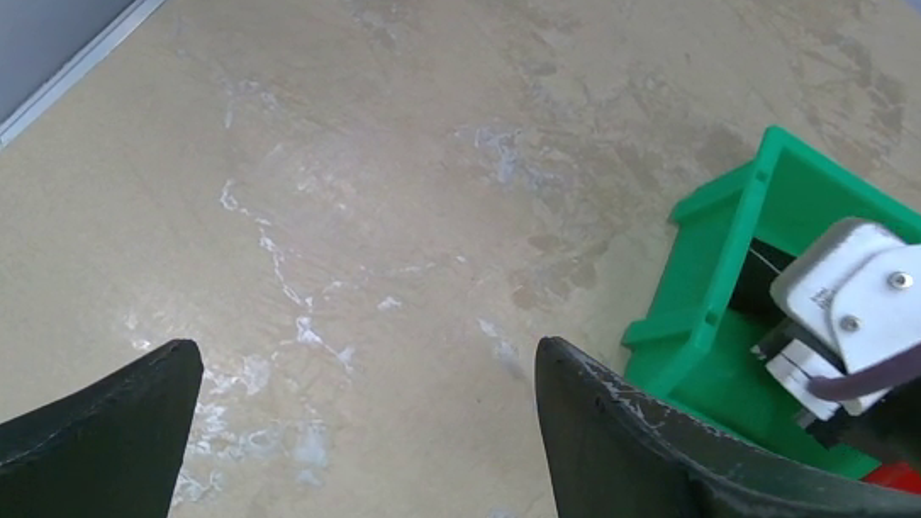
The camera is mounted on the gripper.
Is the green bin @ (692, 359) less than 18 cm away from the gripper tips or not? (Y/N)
N
